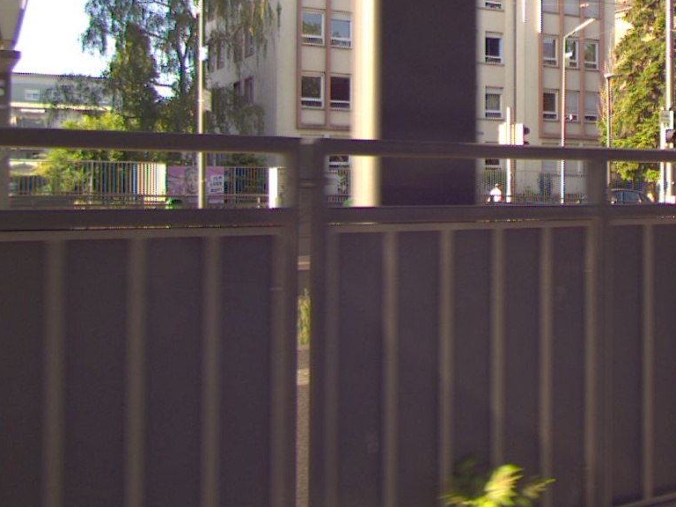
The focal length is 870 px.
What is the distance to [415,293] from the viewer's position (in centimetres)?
1056

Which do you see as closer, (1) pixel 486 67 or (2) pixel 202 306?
(2) pixel 202 306

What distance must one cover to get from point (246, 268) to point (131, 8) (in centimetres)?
3240

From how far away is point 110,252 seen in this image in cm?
1688

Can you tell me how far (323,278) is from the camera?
11635mm

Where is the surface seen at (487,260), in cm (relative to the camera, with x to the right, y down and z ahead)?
(33, 1, 187)

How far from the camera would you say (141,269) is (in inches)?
424

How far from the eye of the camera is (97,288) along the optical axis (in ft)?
34.8

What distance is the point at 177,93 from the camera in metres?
40.5

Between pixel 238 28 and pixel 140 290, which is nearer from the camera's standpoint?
pixel 140 290

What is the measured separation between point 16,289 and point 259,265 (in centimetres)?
277

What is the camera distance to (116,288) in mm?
10671

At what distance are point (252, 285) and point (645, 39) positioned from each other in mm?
40225

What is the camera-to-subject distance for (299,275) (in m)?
11.5

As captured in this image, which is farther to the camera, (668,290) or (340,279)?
(340,279)

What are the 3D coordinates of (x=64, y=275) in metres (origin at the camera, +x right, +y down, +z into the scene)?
(-3.06, 0.22, 10.44)

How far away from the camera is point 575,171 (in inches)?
76.0

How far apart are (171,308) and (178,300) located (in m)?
0.45

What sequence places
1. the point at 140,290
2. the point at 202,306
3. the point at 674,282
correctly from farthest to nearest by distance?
the point at 140,290, the point at 202,306, the point at 674,282

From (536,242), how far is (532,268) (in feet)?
0.20

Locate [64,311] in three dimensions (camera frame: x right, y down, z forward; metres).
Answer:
(-2.80, 0.55, 9.61)

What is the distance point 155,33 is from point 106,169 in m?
8.08

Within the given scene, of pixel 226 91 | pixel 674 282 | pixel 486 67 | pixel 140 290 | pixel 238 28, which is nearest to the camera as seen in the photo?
pixel 674 282
